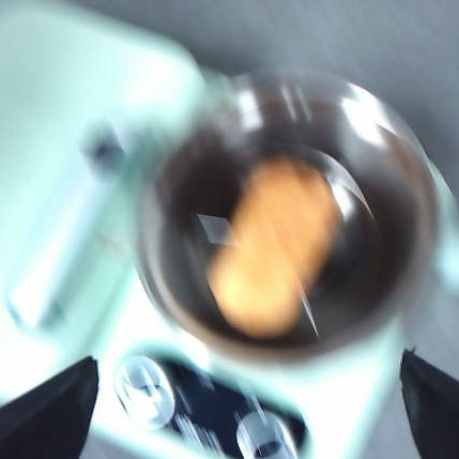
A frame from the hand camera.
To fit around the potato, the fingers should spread five centimetres.
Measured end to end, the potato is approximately nine centimetres.
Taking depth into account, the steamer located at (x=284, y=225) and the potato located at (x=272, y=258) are two centimetres apart.
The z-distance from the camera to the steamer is twenty-five centimetres.
